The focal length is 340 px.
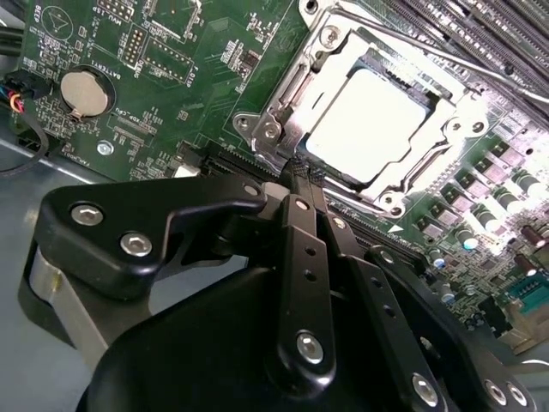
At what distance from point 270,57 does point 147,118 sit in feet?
0.210

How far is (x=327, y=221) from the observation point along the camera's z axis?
121 mm

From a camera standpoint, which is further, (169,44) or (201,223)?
(169,44)

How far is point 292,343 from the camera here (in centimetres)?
6.1

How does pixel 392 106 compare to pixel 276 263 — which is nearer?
pixel 276 263

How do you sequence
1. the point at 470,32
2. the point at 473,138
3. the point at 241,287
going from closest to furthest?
the point at 241,287, the point at 470,32, the point at 473,138

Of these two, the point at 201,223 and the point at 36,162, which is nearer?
the point at 201,223

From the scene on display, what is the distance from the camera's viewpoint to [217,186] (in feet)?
0.344

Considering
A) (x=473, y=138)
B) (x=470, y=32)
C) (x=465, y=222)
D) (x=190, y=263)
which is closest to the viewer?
(x=190, y=263)

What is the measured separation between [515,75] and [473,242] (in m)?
0.086

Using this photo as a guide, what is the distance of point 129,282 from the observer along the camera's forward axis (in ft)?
0.222

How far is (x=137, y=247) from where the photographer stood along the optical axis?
0.071 meters

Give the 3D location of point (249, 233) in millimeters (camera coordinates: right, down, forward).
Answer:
(-8, 9, 108)

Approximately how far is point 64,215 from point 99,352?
2.8cm

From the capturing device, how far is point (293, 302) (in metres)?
0.071

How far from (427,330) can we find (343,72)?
10.0 centimetres

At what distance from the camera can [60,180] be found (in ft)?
0.532

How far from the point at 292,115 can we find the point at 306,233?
6.9cm

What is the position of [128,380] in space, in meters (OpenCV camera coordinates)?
(-0.022, 0.027, 0.051)

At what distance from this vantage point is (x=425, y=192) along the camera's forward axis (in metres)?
0.177

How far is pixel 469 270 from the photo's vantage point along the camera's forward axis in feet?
0.681

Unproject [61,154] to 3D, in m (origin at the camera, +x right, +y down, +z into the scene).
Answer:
(-0.107, -0.025, 0.170)

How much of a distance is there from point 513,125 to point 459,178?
0.108ft
